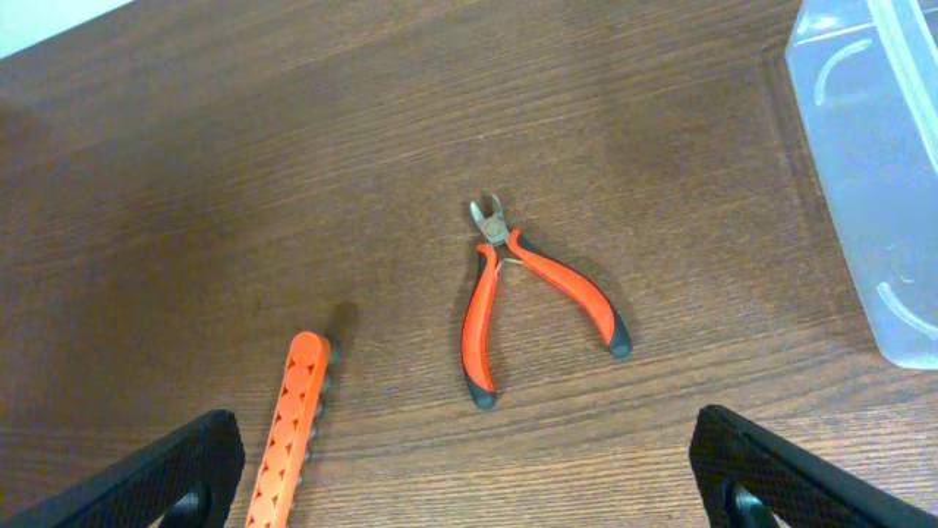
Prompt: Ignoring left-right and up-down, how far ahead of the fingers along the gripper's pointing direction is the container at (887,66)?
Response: Approximately 3.2 in

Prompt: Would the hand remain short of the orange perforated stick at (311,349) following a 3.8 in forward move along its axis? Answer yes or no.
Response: Yes

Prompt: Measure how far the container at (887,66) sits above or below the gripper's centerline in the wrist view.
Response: Up 2.5 in

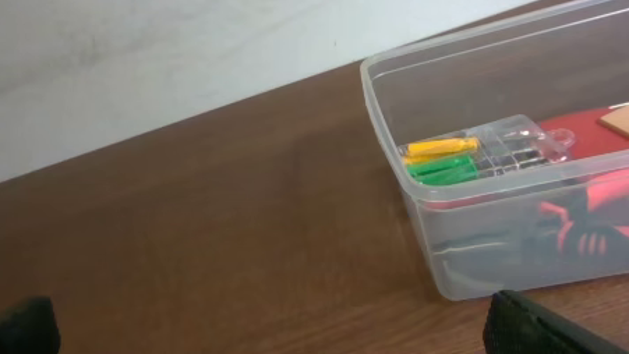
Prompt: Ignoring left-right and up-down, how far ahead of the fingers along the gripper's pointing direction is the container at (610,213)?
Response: Approximately 4.5 in

